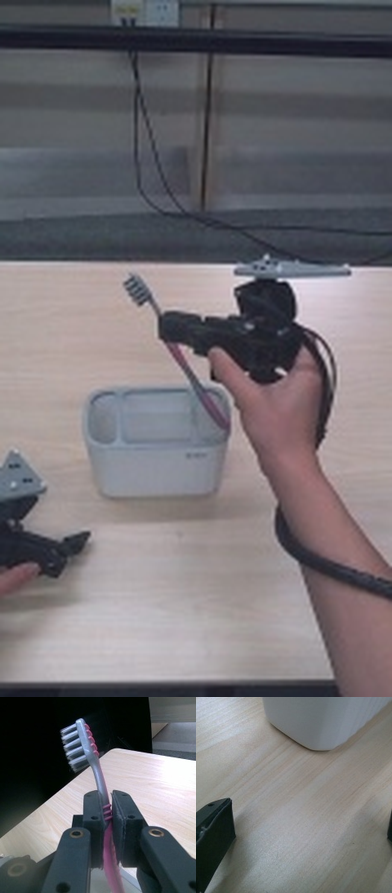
(1) What's the camera-distance offset of the surface at (184, 809) beyond the surface at (131, 806)? No need to be exact.
Solution: 26cm.
(2) What's the camera-distance offset of the surface at (184, 777) beyond the toothbrush at (96, 766)? No need to be exact.
Solution: 31cm.
(3) What's the camera-distance offset of the surface at (105, 765) beyond the surface at (156, 770)? No need to be exact.
Solution: 11cm.
(4) What's the camera-distance offset of the surface at (131, 762) beyond the surface at (169, 794)? No need to be exact.
Solution: 14cm.
(5) Give me the direct distance from the toothbrush at (96, 766) to the surface at (131, 806). No need to be exact.
Solution: 3cm.
(6) If I drew a straight line from the surface at (184, 777) to the surface at (169, 794), how long would it be? No need to be exact.
Solution: 6cm.
